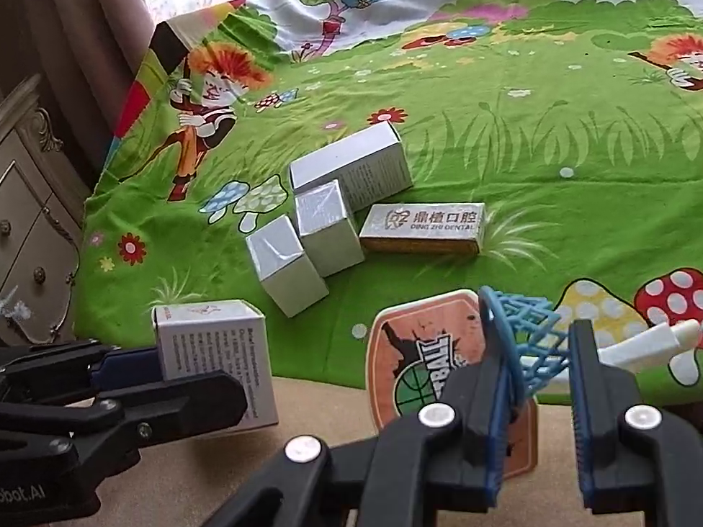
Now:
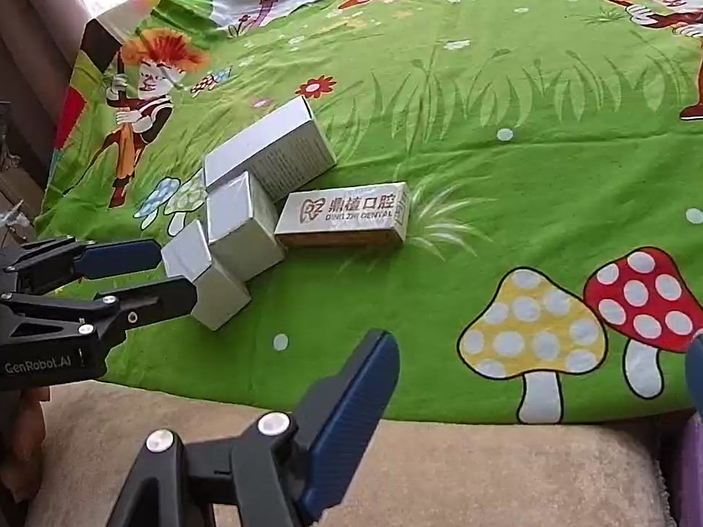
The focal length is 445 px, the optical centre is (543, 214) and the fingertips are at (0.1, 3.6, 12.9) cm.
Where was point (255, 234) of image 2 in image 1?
[344, 234]
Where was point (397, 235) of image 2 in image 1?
[476, 246]
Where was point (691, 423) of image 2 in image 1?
out of view
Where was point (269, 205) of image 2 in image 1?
[350, 213]
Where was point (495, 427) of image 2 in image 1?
[561, 406]
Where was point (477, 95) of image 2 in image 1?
[541, 138]
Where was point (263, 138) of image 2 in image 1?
[352, 153]
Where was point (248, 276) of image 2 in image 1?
[328, 272]
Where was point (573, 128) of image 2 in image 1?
[624, 171]
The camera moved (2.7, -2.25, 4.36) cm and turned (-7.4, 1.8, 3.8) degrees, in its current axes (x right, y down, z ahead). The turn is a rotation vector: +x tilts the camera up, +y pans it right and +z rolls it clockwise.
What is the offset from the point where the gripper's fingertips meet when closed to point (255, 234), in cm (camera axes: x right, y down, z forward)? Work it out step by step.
Match in image 1: (344, 234)
Lens distortion: too large to triangulate
Depth ≈ 20.3 cm
Right of the camera ≈ -15.5 cm
Down from the camera ≈ 1.1 cm
Offset = (right, down, depth) - fingertips = (-15.5, 1.1, 20.3) - (0.1, 3.6, 12.9) = (-15.6, -2.5, 7.4) cm
Would the fingertips close on that exact spot? no
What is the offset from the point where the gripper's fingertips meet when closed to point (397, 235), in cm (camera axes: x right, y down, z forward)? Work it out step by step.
Match in image 1: (476, 246)
Lens distortion: too large to triangulate
Depth ≈ 21.9 cm
Right of the camera ≈ -7.5 cm
Down from the camera ≈ 1.0 cm
Offset = (right, down, depth) - fingertips = (-7.5, 1.0, 21.9) - (0.1, 3.6, 12.9) = (-7.6, -2.6, 9.0) cm
Would the fingertips close on that exact spot? no
